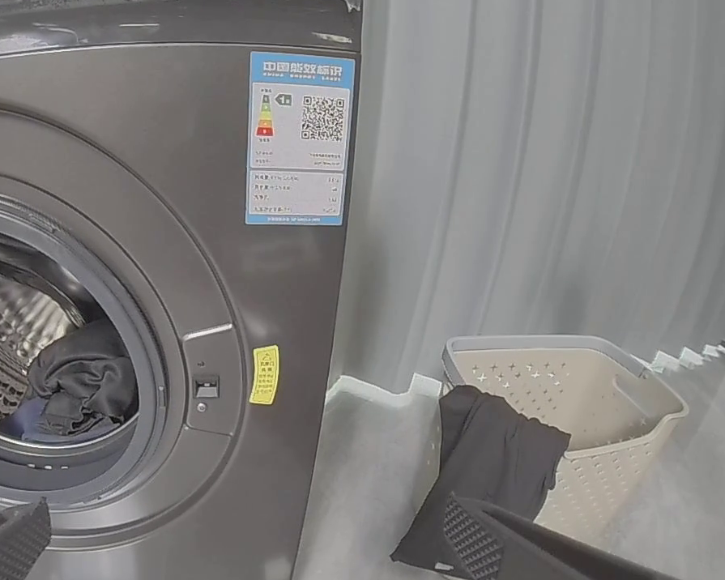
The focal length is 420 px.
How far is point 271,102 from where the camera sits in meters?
0.245

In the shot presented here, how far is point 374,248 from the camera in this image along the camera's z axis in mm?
1026

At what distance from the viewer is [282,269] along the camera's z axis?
292 millimetres

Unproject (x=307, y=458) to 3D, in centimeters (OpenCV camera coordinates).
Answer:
(-4.6, 15.7, 37.3)

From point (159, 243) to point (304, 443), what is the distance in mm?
217

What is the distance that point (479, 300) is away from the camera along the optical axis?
43.02 inches

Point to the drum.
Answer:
[241,533]

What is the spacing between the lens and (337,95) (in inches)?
10.16

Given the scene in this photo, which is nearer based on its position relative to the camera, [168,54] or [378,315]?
[168,54]

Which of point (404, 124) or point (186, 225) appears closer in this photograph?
point (186, 225)

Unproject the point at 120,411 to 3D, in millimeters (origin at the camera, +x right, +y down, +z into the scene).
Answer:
(-273, 144, 417)

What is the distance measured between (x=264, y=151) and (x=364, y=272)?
80.1cm

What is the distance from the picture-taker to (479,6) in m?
0.859

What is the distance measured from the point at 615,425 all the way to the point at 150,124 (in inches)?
35.24

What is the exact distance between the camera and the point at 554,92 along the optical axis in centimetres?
98.5

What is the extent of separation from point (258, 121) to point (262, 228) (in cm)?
7.1

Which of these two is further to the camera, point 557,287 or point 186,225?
point 557,287

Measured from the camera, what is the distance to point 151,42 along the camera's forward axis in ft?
0.673
